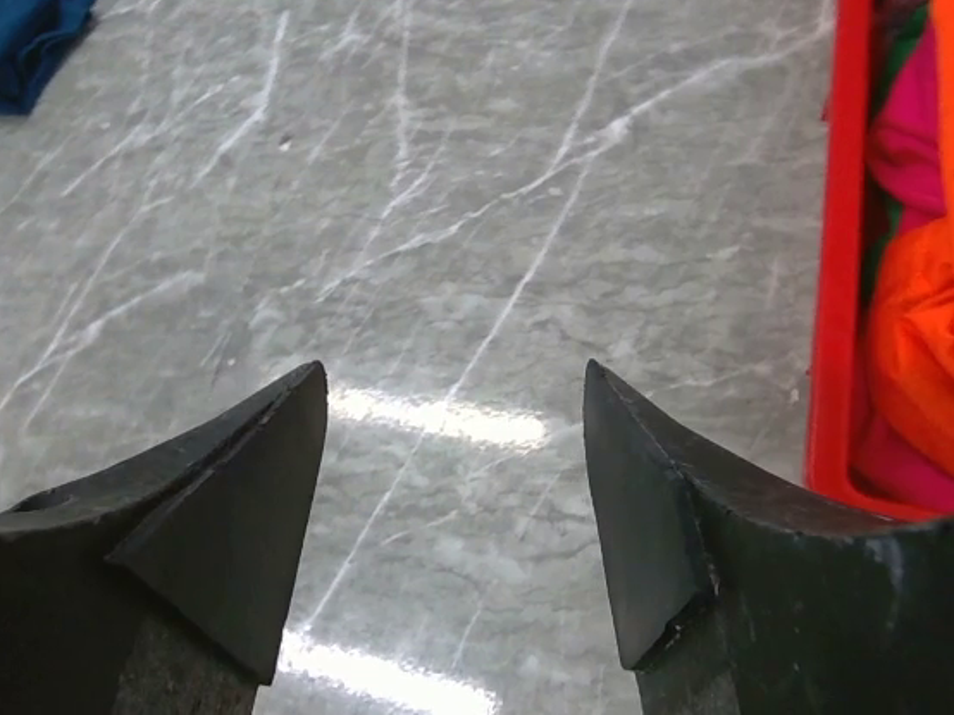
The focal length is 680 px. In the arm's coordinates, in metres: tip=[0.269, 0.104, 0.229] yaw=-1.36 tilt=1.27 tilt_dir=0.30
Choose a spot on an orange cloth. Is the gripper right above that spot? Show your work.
Orange cloth: at (941, 305)
Going straight down, the gripper lands at: (594, 487)
Offset right in the image ≈ 0.152 m
Offset up in the image ≈ 0.060 m
Image right, in the arm's axes = (cos(yaw), sin(yaw)) = (cos(-1.36), sin(-1.36)) = (0.209, -0.978)
Image up, in the arm's axes = (-sin(yaw), cos(yaw)) = (0.978, 0.209)
Move = offset right · image right + offset up · image up = 0.152 · (0.209, -0.978) + 0.060 · (0.978, 0.209) = (0.090, -0.136) m
Target = tip + move = (0.269, 0.104) + (0.090, -0.136) = (0.359, -0.032) m
Distance to move = √(0.090² + (-0.136)²) = 0.163 m
Lined up (within 0.02 m)? 0.163 ≥ 0.02, so no
